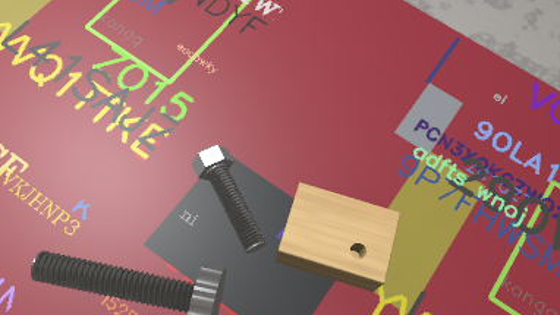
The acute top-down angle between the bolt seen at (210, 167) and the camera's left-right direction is 63 degrees.
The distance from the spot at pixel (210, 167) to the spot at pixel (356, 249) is 11.6cm.
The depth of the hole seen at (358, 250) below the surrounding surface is 2.0cm.
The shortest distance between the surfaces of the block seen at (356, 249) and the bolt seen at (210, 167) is 1.0cm.
